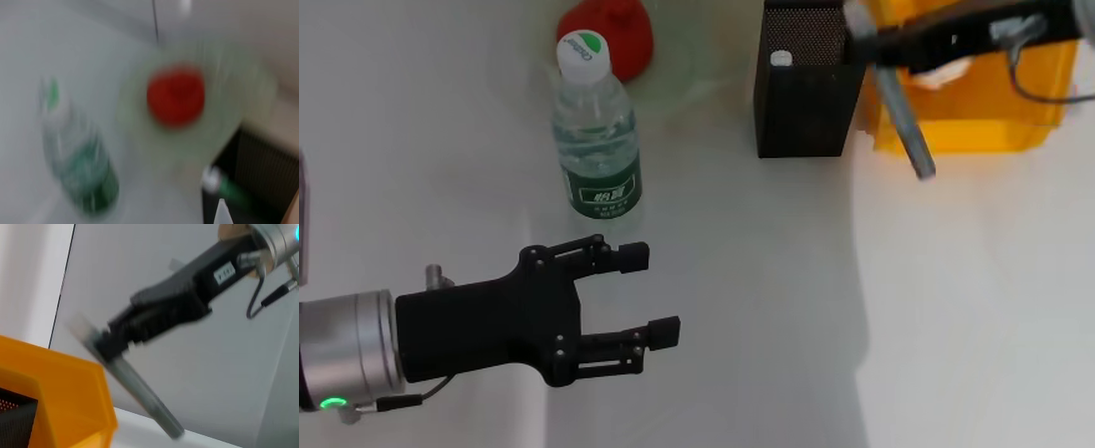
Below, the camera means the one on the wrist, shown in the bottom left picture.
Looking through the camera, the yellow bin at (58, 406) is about 535 mm away.
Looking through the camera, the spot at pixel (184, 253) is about 852 mm away.
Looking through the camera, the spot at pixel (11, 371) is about 402 mm away.
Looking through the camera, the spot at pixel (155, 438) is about 724 mm away.
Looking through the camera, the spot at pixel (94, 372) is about 525 mm away.
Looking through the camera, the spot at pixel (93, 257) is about 882 mm away.
